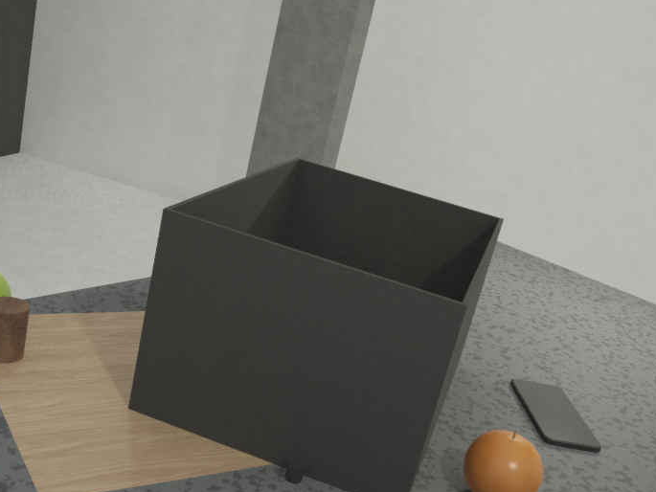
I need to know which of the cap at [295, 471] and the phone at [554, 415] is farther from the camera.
the phone
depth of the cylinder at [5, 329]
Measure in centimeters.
85.2 cm
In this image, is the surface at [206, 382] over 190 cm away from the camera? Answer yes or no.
no
